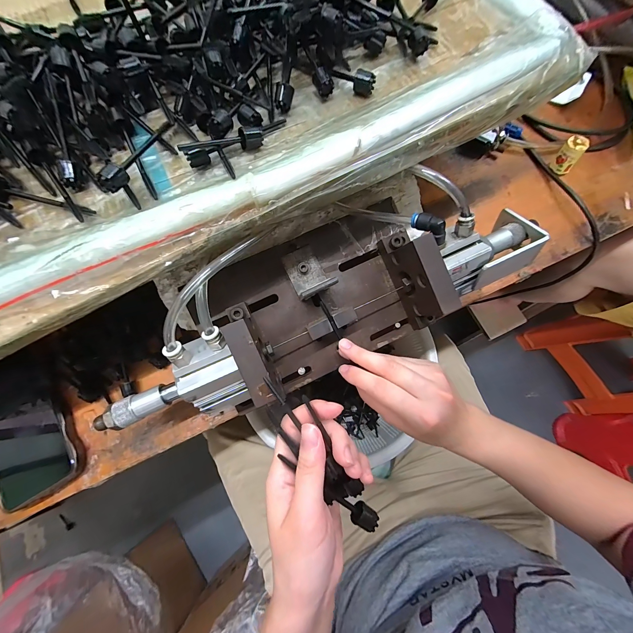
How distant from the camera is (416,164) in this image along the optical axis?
0.773 feet

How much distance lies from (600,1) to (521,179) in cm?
34.4

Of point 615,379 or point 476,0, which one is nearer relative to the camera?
point 476,0

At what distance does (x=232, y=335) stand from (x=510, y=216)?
30.4cm

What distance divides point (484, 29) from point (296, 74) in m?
0.185

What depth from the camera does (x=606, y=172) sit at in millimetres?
384

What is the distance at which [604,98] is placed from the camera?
1.349ft

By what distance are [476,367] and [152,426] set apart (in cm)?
114.5

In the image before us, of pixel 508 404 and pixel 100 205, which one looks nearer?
pixel 100 205

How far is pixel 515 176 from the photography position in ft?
1.239

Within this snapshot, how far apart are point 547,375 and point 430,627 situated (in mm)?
1120

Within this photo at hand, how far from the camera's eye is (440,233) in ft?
0.775

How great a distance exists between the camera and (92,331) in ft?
1.010

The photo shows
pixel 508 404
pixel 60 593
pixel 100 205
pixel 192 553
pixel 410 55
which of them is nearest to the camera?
pixel 100 205

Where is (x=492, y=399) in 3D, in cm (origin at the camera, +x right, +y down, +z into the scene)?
(69.6, 33.0, 106.4)

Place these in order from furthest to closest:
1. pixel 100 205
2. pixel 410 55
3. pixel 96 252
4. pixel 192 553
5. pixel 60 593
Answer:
1. pixel 192 553
2. pixel 60 593
3. pixel 410 55
4. pixel 100 205
5. pixel 96 252

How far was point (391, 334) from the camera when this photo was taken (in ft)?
0.994

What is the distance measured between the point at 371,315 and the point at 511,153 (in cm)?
33.3

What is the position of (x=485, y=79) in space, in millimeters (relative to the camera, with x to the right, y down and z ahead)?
(139, -195, 221)

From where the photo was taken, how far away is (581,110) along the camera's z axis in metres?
0.409

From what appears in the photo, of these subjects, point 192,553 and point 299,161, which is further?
point 192,553

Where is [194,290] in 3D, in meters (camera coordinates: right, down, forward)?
(-0.093, -0.020, 0.205)

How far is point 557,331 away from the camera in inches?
35.67
